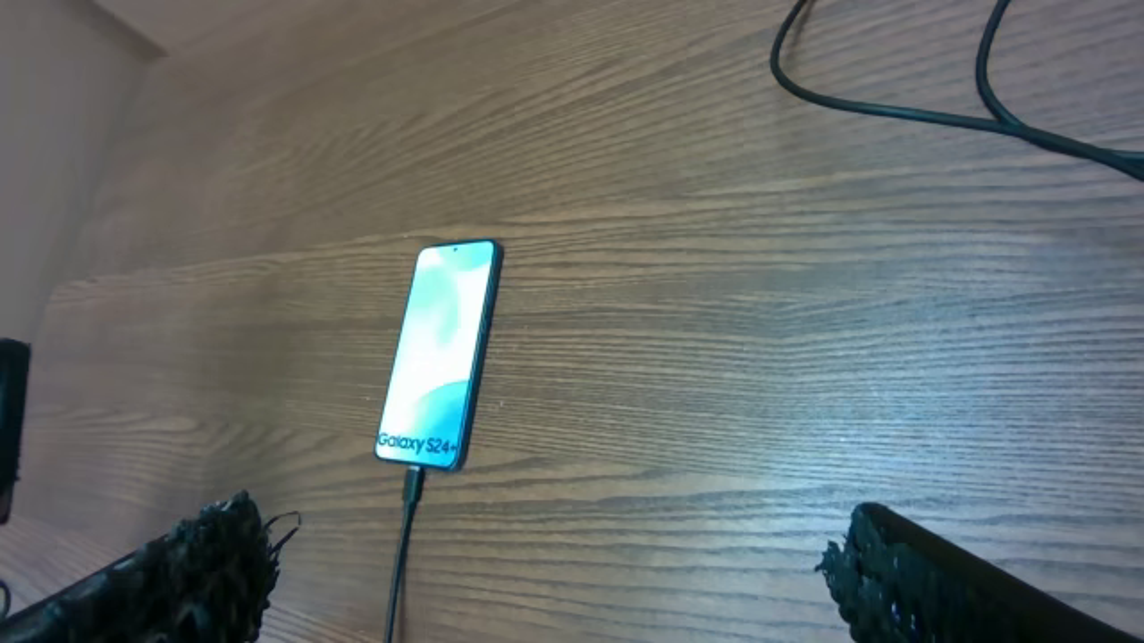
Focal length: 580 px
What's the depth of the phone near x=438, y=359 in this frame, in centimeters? 39.5 cm
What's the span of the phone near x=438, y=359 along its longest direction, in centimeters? 15.7 cm
